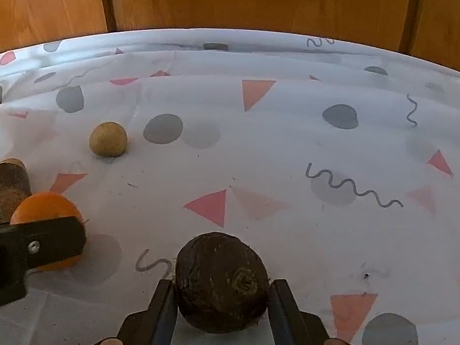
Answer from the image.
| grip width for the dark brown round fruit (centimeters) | 3.7 |
